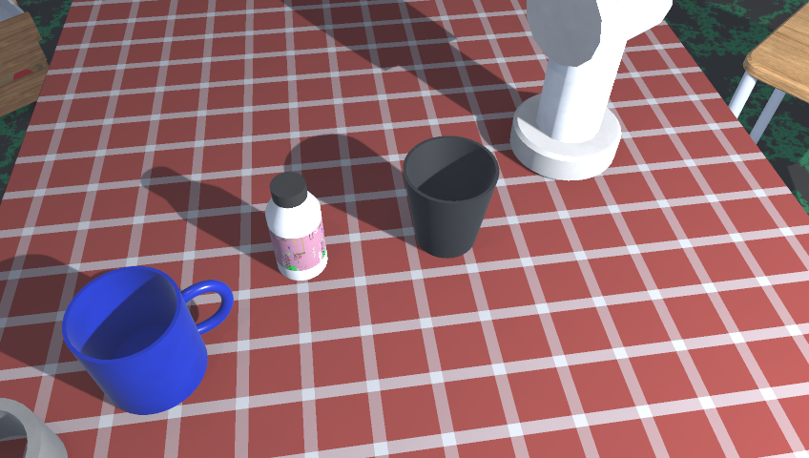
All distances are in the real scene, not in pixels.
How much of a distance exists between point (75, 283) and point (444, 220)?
13.64 inches

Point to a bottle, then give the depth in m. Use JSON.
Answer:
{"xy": [296, 227], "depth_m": 0.539}

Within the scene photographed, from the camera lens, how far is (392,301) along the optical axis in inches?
22.84

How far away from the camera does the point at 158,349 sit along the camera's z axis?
45.8 cm

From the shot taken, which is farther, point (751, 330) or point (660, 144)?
point (660, 144)

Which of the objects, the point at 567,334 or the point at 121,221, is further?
the point at 121,221

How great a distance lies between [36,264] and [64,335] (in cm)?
18.5

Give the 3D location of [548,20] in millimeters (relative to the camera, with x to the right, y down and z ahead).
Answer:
(130, -188, 575)

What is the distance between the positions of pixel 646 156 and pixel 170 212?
51.3 cm

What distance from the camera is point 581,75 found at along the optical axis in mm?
602

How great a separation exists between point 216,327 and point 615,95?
1.751 feet

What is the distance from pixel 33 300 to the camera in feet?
1.901

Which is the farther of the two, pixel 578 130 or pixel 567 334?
pixel 578 130

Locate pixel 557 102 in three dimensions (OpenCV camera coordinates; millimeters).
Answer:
(153, -126, 637)

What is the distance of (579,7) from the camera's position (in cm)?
53.8

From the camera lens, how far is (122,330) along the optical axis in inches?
21.25

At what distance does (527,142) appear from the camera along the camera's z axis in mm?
670

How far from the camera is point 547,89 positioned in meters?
0.644
